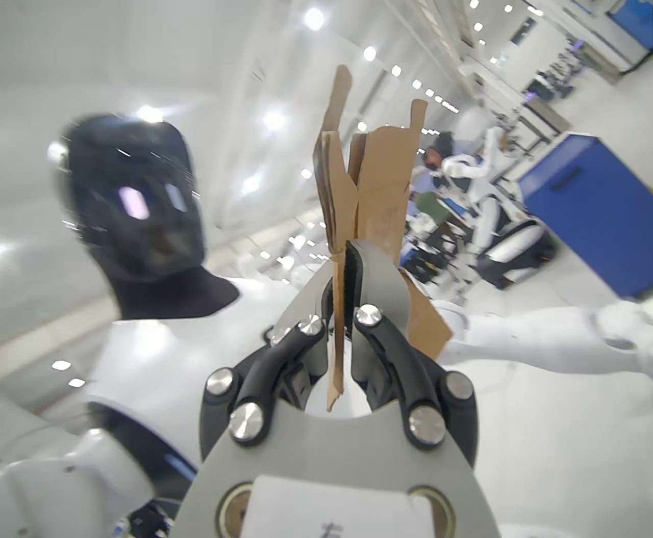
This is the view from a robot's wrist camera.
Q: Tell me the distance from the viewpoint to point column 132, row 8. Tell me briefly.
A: Maybe 2.40 m.
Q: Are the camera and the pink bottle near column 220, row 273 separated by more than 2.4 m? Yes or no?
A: I'd need a view that shows the pink bottle, and this one doesn't.
